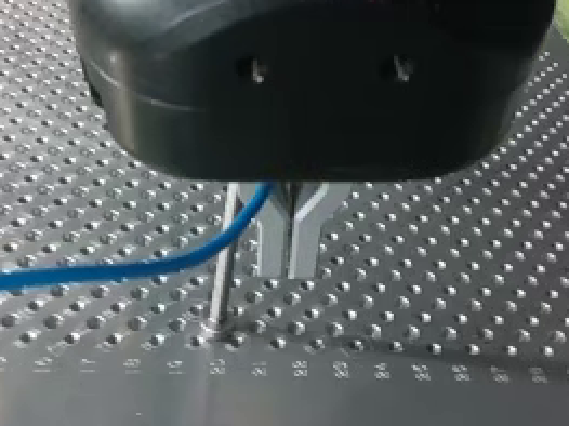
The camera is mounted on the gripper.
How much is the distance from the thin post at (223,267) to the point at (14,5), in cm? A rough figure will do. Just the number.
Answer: 39
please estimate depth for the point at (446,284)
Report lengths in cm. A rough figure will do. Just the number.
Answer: 37
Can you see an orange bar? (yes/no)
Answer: no
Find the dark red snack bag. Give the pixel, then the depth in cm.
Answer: dark red snack bag not found
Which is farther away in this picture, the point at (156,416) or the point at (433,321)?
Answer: point at (433,321)
